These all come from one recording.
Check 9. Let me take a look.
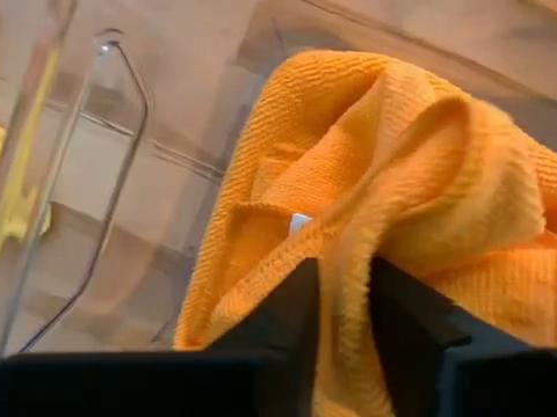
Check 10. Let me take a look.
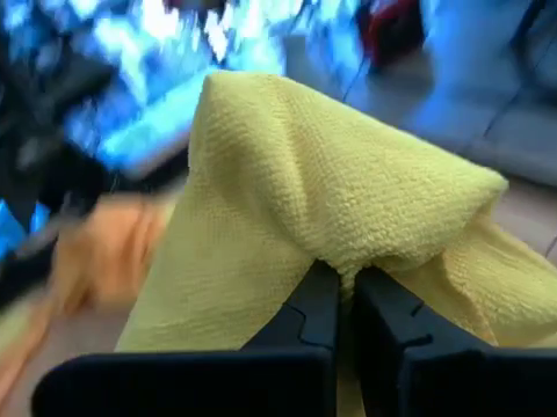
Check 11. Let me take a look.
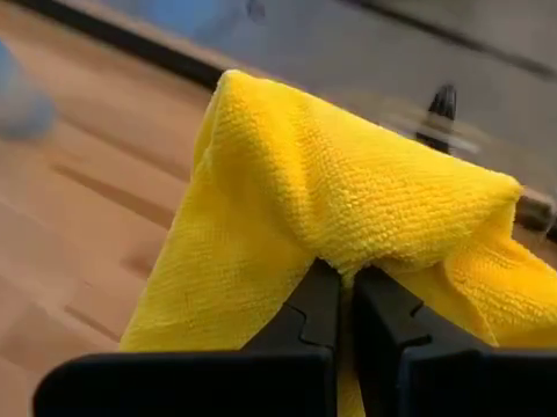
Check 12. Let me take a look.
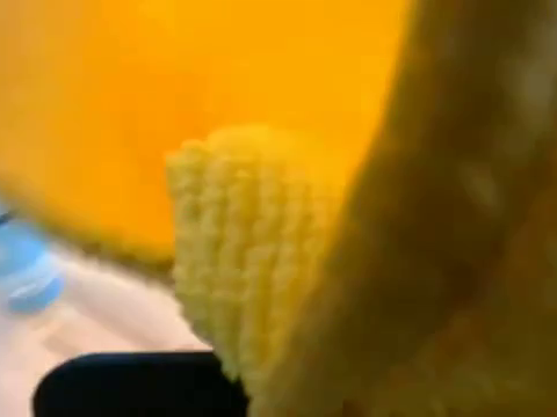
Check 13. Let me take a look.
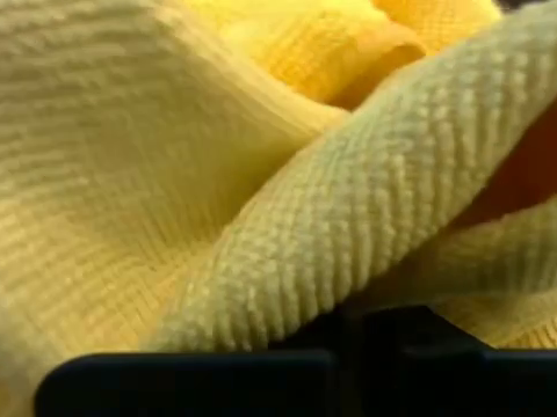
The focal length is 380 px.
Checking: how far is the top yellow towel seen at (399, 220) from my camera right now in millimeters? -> 63
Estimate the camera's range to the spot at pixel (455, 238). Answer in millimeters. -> 69
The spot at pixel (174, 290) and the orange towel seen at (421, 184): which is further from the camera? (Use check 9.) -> spot at pixel (174, 290)
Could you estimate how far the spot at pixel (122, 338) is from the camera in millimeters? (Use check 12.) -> 405
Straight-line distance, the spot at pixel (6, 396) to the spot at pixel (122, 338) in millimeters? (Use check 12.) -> 100
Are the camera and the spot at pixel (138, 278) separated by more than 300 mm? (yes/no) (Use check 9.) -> No
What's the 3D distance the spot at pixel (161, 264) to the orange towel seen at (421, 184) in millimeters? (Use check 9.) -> 133
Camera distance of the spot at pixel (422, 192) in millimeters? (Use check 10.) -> 96
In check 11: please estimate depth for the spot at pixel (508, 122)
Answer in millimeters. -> 1406
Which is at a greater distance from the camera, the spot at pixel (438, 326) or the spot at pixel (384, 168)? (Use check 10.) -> spot at pixel (384, 168)
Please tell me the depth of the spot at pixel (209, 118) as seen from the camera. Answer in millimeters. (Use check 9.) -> 170
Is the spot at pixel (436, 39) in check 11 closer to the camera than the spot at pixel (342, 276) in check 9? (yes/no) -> No
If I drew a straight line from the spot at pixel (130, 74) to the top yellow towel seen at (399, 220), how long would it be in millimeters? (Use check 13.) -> 62
